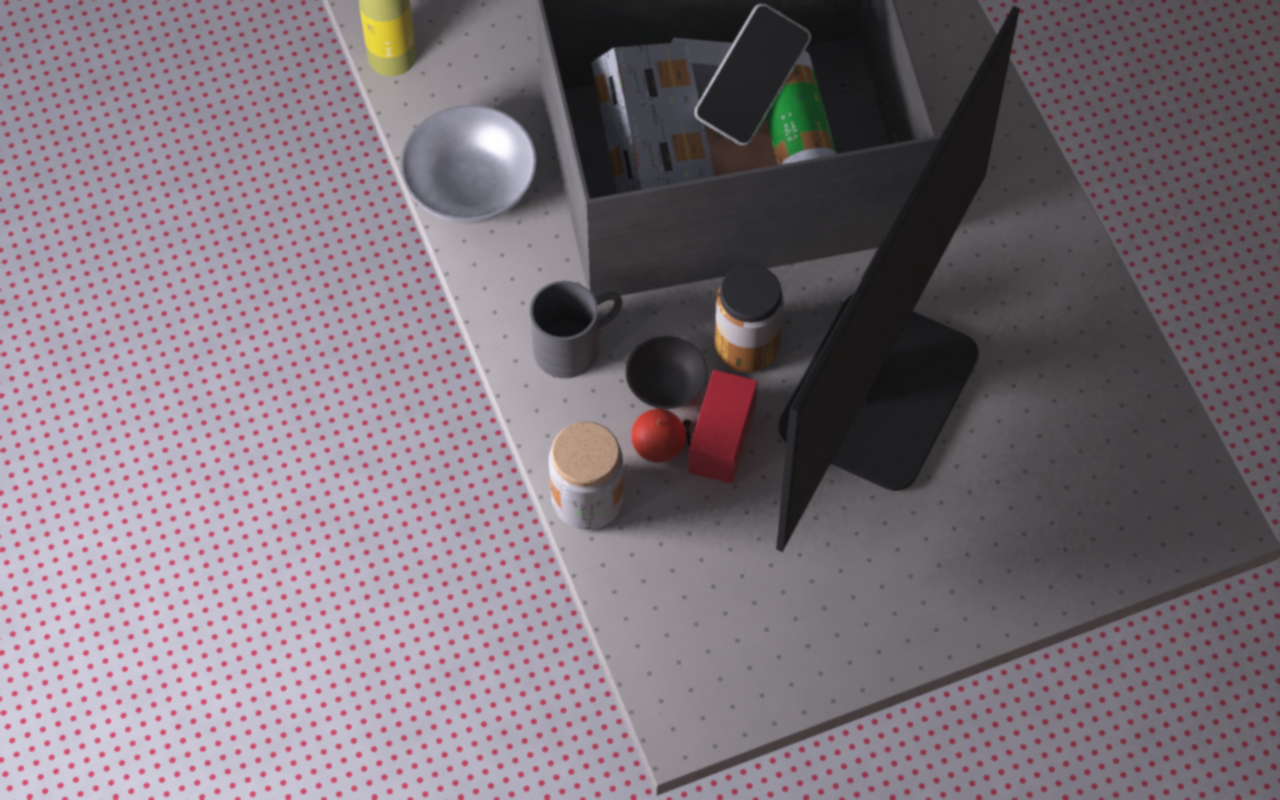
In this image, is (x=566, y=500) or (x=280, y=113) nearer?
(x=566, y=500)

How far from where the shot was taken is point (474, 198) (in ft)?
10.734

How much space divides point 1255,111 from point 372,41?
1566 mm

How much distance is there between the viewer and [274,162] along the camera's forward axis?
4.181 metres

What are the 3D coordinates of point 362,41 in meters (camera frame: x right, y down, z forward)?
(-0.342, -0.442, 3.381)

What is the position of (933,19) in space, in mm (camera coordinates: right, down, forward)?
(363, -471, 3394)

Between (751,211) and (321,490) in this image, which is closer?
(751,211)

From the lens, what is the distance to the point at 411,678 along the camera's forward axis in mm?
3793

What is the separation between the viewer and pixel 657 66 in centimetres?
311.2

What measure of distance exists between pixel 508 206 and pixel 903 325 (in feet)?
1.604

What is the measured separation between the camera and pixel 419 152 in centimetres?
327.4

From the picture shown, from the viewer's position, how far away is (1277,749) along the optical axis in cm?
374.1

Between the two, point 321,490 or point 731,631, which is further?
point 321,490

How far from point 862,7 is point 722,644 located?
820 mm

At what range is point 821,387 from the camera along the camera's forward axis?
8.991 ft

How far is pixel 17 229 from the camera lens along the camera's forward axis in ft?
13.542

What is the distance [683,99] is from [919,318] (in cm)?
37.6
